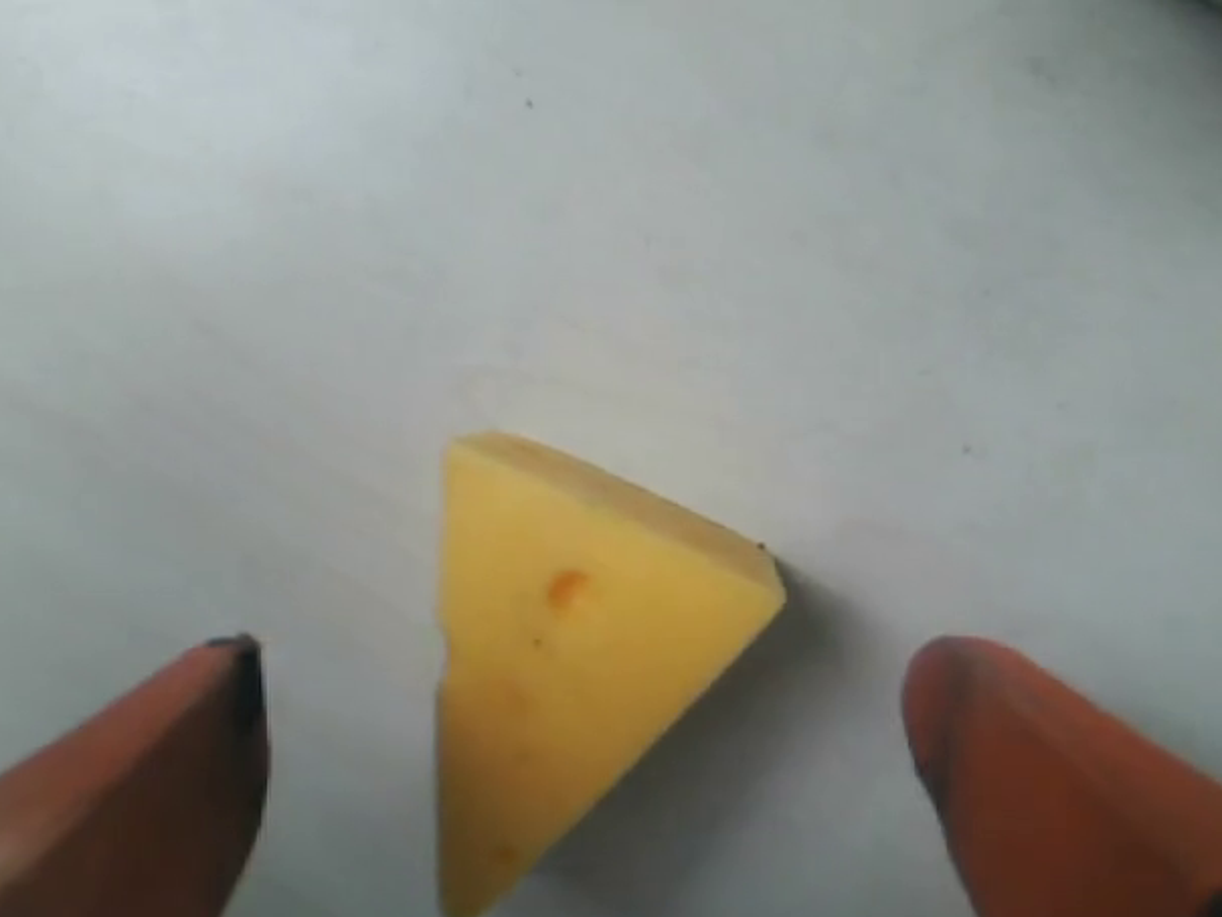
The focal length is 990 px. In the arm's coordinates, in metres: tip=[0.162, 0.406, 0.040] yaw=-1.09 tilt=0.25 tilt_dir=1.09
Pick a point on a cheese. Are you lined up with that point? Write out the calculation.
Cheese: at (555, 729)
Where the gripper would land: (621, 658)
Gap right in the image ≈ -0.009 m
Gap up in the image ≈ -0.011 m
Image right, in the arm's axes = (cos(yaw), sin(yaw)) = (cos(-1.09), sin(-1.09)) = (0.462, -0.887)
Image up, in the arm's axes = (-sin(yaw), cos(yaw)) = (0.887, 0.462)
Move = gap right · image right + gap up · image up = -0.009 · (0.462, -0.887) + (-0.011) · (0.887, 0.462) = (-0.014, 0.003) m
Goal = tip + move = (0.162, 0.406) + (-0.014, 0.003) = (0.148, 0.409) m
Distance to move = √((-0.014)² + 0.003²) = 0.014 m
Lined up (within 0.02 m)? 0.014 < 0.02, so yes
